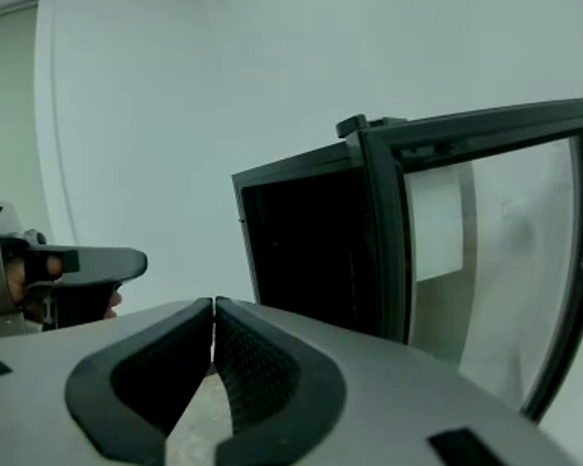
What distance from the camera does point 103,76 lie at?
66.2 cm

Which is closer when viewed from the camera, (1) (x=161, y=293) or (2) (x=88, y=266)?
(2) (x=88, y=266)

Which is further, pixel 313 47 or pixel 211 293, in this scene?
pixel 211 293

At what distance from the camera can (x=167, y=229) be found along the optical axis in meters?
0.96

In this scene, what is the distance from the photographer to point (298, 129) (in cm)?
82.0

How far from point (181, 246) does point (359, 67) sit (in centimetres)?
100.4

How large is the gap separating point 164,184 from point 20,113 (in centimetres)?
90.8

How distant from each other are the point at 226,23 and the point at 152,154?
32.04 inches

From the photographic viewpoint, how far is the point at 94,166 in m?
0.72

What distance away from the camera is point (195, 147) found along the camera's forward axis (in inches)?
38.65

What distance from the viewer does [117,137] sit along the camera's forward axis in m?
0.76

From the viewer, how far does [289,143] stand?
87.5cm

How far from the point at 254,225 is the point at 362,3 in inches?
25.99

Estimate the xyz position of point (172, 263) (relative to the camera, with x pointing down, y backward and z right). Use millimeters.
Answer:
(163, -996, -545)

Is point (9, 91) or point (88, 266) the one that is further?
point (9, 91)

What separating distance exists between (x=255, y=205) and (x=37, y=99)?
3.757 ft

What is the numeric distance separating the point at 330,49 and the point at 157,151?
0.83 m

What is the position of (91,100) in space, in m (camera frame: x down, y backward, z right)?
(-0.577, -0.656, -0.877)

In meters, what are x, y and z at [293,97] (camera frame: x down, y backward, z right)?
(-0.495, -0.779, 0.033)

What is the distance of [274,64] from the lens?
30.47 inches

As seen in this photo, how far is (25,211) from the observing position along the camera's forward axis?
0.63m
